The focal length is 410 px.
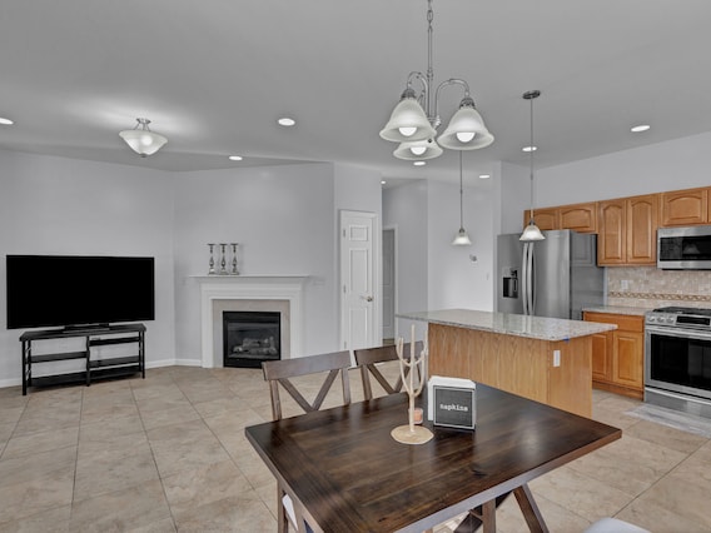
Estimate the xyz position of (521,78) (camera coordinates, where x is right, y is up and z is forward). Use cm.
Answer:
(118, 134, 292)

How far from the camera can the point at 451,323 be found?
325 cm

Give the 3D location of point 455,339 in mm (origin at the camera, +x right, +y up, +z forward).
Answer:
(907, -667, 3730)

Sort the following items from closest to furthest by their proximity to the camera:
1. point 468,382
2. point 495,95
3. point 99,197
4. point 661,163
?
point 468,382, point 495,95, point 661,163, point 99,197

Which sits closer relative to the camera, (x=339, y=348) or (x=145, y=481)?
(x=145, y=481)

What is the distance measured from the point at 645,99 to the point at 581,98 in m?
0.53

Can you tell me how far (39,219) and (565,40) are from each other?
5.65 metres

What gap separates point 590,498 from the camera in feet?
7.95

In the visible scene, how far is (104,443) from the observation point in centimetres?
325

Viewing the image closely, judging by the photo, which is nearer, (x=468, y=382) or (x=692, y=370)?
(x=468, y=382)

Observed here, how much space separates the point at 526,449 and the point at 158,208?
18.2 ft

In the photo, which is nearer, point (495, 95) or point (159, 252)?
point (495, 95)

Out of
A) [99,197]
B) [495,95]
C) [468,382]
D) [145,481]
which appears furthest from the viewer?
[99,197]

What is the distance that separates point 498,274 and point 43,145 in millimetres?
5450

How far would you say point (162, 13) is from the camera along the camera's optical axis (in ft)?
7.09

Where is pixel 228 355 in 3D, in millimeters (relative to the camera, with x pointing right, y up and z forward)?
(-1758, -1238, 5688)

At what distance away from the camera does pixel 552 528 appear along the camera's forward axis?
7.08 feet

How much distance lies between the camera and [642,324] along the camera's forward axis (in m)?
4.06

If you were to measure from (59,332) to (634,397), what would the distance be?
20.7ft

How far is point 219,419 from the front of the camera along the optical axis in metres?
3.72

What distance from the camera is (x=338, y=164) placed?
544 cm

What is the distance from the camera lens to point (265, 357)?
559 cm

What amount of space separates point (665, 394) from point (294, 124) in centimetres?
439
